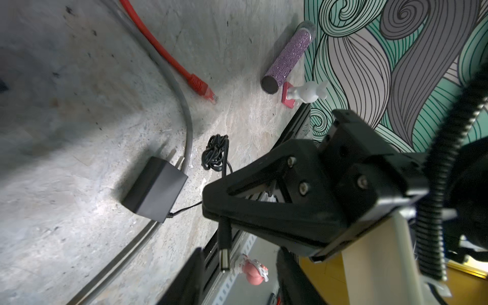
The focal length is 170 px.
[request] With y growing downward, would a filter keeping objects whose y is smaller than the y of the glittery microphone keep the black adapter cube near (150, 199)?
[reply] No.
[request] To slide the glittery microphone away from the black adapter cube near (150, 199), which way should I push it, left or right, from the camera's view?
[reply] Right.
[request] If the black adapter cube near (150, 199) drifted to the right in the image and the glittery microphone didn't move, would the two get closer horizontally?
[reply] Yes.
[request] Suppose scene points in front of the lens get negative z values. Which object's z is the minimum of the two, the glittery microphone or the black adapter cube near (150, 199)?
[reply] The glittery microphone.
